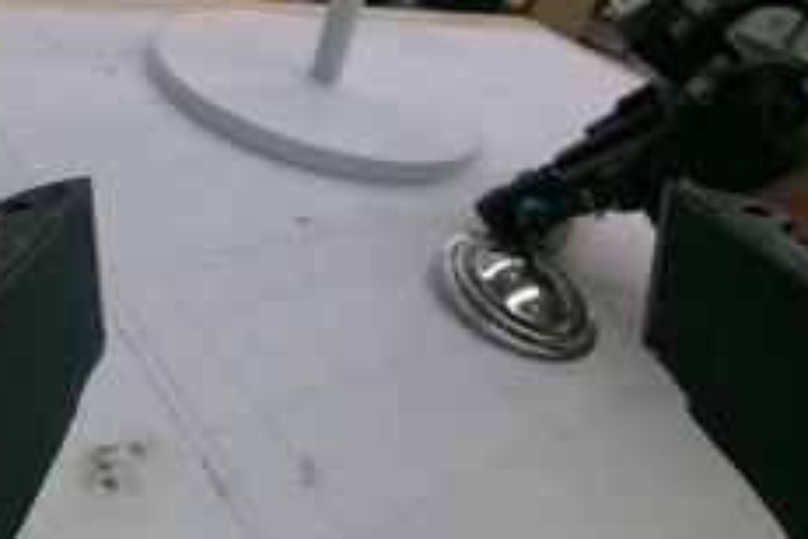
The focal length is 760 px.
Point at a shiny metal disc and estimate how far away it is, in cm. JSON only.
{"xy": [519, 302], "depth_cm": 31.2}
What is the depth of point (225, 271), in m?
0.294
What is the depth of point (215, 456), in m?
0.217
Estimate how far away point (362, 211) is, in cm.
36.2
